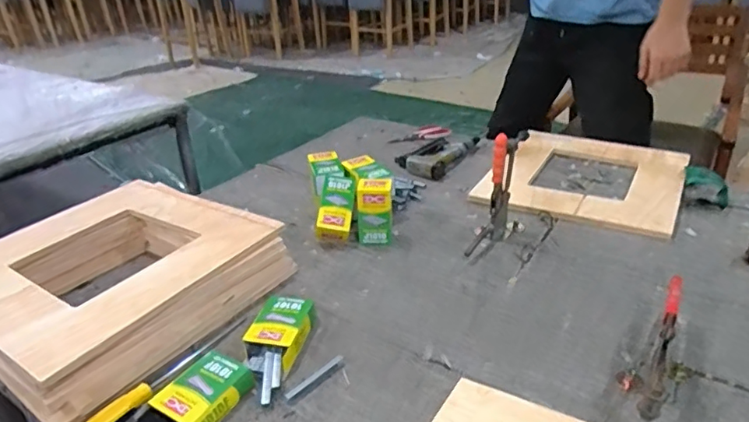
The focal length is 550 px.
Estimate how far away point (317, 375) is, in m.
0.758
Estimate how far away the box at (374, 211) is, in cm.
106.3
